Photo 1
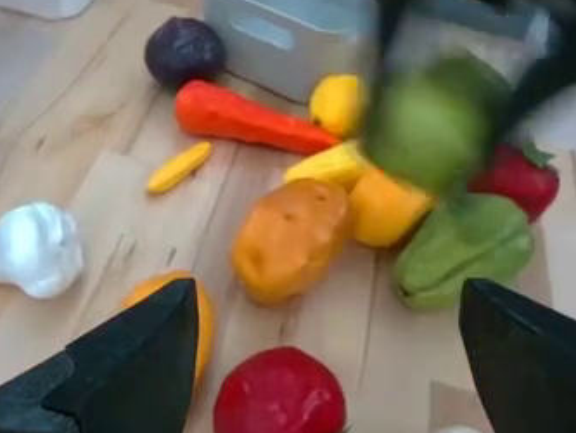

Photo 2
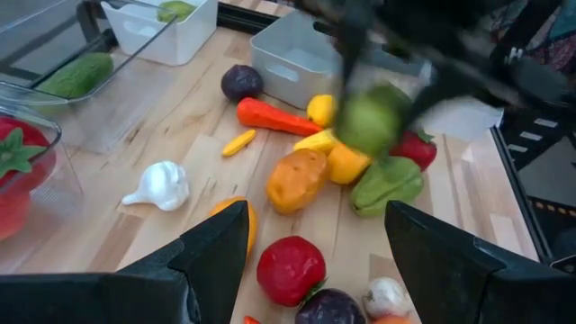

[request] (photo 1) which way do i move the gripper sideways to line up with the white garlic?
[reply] Left.
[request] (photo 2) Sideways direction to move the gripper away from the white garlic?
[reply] Right.
